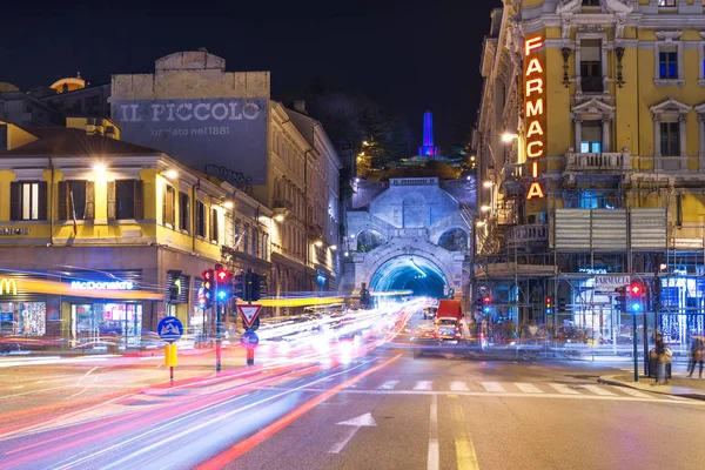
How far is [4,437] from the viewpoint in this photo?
1372 cm

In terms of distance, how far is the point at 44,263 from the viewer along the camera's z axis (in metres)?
42.7

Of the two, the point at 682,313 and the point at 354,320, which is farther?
the point at 354,320

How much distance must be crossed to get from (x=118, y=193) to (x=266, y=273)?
2114 cm

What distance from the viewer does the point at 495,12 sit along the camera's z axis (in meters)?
73.5

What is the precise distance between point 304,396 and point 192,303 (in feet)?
93.1

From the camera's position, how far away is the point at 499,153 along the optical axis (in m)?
69.1

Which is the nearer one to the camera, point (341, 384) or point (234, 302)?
point (341, 384)

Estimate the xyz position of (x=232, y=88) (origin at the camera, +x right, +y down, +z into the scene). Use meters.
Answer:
(-8.47, -10.29, 62.38)

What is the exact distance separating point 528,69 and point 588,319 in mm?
14352

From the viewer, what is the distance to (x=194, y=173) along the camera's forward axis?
4781cm

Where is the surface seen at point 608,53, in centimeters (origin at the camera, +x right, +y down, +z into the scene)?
(1427, -1014, 4953)

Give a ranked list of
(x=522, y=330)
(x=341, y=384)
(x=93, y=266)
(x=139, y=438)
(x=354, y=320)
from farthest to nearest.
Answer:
(x=354, y=320) > (x=522, y=330) > (x=93, y=266) > (x=341, y=384) > (x=139, y=438)

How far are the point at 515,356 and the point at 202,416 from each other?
28215 mm

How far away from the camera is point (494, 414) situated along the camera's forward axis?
17219 millimetres

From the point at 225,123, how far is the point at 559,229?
27074 mm

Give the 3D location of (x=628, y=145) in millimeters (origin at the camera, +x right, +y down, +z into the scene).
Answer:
(15210, -4962, 48969)

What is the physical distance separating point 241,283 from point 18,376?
7.58 meters

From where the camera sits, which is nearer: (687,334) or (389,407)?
(389,407)

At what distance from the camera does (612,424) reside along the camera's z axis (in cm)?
1599

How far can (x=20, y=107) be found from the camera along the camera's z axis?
78562mm

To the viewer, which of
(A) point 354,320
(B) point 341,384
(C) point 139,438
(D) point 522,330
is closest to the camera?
(C) point 139,438

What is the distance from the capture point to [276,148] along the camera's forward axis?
6575 cm
